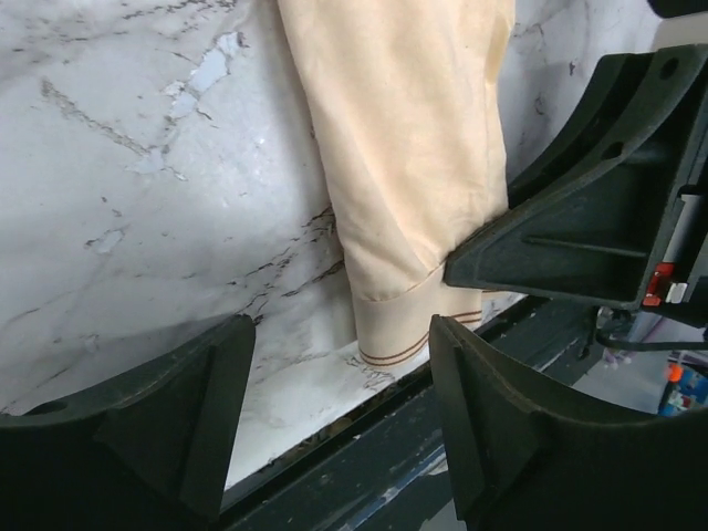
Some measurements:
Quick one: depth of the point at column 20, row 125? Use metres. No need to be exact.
About 0.10 metres from the camera.
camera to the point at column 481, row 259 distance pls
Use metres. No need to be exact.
Somewhere near 0.19 metres.
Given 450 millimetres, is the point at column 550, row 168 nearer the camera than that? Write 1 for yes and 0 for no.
1
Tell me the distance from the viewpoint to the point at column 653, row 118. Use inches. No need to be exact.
6 inches from the camera.
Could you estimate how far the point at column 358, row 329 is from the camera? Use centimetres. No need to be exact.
Roughly 18 centimetres from the viewpoint.
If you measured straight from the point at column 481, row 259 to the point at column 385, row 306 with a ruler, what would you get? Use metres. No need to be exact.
That's roughly 0.05 metres.
